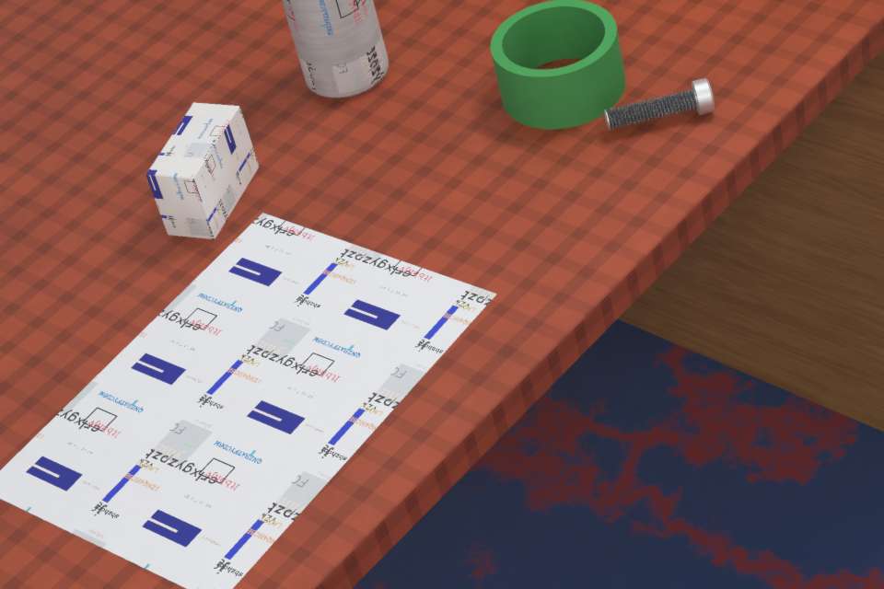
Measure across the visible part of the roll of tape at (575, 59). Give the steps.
True size ≈ 9.0 cm
Opposite edges: (497, 77), (620, 50)
Apparent size = √((620 - 497)² + (77 - 50)²) = 126 px
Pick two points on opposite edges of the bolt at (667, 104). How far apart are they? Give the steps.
True size ≈ 7.7 cm
Opposite edges: (606, 120), (712, 94)
Apparent size = √((712 - 606)² + (120 - 94)²) = 109 px
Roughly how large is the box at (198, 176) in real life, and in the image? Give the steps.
True size ≈ 10.3 cm
Opposite edges: (166, 230), (240, 108)
Apparent size = √((240 - 166)² + (230 - 108)²) = 143 px
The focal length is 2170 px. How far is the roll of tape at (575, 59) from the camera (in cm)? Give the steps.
Depth = focal length · true size / apparent size = 2170 · 9.0 / 126 = 155.0 cm
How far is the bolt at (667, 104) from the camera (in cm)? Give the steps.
Depth = focal length · true size / apparent size = 2170 · 7.7 / 109 = 153.3 cm
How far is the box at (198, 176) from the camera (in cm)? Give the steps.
Depth = focal length · true size / apparent size = 2170 · 10.3 / 143 = 156.3 cm
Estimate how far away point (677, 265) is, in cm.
231.2
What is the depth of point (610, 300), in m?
1.449
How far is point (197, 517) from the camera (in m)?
1.364
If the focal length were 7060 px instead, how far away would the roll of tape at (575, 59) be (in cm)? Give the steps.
Depth = focal length · true size / apparent size = 7060 · 9.0 / 126 = 504.3 cm
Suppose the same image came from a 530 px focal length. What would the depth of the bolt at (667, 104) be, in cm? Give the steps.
Depth = focal length · true size / apparent size = 530 · 7.7 / 109 = 37.4 cm
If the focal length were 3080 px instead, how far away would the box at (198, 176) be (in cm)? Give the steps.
Depth = focal length · true size / apparent size = 3080 · 10.3 / 143 = 221.8 cm
